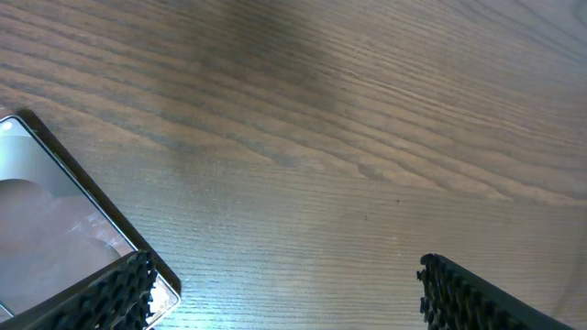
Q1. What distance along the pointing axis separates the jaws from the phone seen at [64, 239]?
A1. 8.0 cm or so.

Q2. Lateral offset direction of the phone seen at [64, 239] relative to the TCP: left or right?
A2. From what I can see, left.

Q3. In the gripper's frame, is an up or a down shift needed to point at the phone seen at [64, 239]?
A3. It's down in the gripper's frame.

